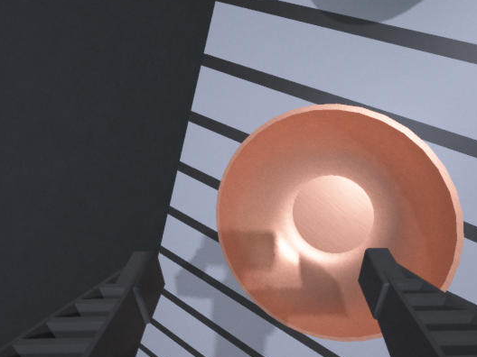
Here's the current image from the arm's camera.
[INFO] hand-frame displacement to the point at 406,131: right 7.8 cm, up 3.5 cm, forward 6.5 cm
[INFO] hand-frame displacement to the point at 431,169: right 9.4 cm, up 1.5 cm, forward 5.9 cm
[INFO] closer to TCP (the bowl at pixel 332,212/the point at 299,76): the bowl at pixel 332,212
